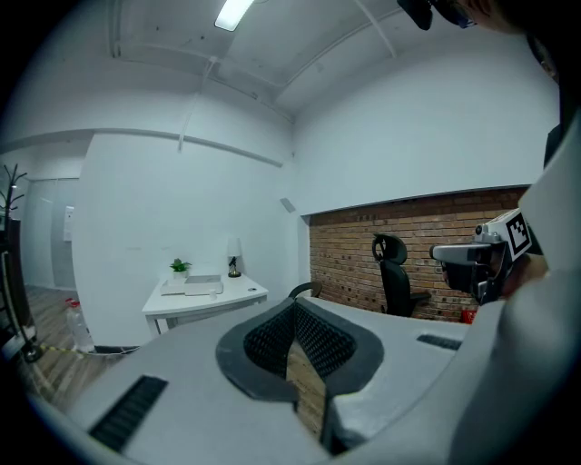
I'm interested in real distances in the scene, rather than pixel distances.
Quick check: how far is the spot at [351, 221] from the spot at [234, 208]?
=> 1.26 metres.
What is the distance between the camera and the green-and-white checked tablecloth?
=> Not visible.
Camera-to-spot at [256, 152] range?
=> 1.51 metres.
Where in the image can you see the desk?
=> [204, 299]
